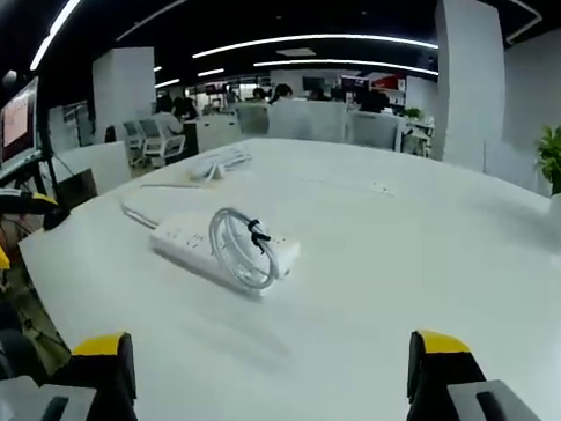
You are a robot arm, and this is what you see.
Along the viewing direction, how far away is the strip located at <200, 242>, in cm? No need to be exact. 29 cm
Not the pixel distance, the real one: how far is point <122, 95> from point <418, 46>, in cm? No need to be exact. 571 cm
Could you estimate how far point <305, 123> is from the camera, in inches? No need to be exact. 51 in
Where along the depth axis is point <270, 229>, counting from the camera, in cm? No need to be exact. 37 cm
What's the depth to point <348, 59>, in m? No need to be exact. 4.38 m
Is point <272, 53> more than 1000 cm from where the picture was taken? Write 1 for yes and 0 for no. 0
